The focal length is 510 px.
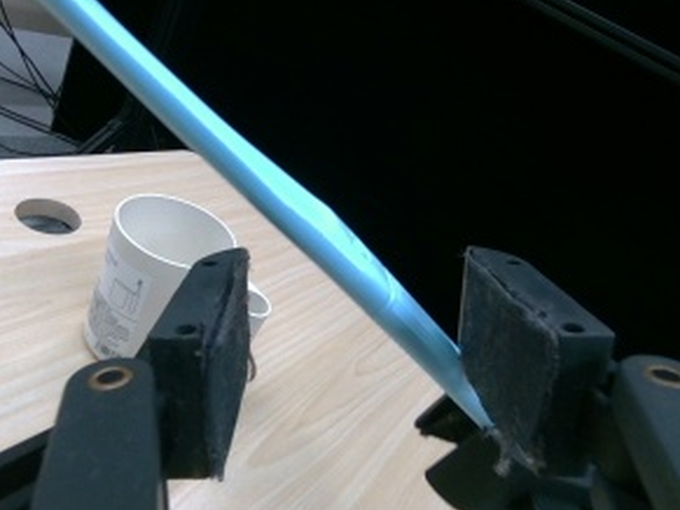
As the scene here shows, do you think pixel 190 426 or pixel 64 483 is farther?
pixel 190 426

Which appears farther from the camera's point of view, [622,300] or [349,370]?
[622,300]

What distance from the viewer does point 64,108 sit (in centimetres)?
133.5

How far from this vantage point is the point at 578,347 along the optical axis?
0.073 m

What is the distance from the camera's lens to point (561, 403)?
2.97 inches

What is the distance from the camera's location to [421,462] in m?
0.390

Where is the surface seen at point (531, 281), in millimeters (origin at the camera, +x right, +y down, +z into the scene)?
(33, 5, 90)

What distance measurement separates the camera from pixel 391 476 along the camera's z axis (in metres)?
0.363

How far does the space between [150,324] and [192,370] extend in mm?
239

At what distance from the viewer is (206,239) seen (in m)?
0.328

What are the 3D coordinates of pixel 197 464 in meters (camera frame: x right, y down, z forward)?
(-0.021, 0.031, 0.073)

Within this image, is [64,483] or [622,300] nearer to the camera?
[64,483]

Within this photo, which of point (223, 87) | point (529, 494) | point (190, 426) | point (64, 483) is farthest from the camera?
point (223, 87)

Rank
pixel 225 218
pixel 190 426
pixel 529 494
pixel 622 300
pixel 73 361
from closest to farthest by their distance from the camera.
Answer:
pixel 190 426
pixel 529 494
pixel 73 361
pixel 225 218
pixel 622 300

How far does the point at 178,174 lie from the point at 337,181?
51.1cm

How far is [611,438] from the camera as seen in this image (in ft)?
0.234

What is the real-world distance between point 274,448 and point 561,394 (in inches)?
11.30

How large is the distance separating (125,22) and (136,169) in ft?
2.671

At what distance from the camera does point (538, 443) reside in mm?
78

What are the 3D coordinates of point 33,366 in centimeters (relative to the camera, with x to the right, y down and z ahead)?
(-18.0, 6.5, 28.7)

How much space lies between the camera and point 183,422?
2.76 inches

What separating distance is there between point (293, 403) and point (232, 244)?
0.132 m

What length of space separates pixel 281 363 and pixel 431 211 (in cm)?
62.4
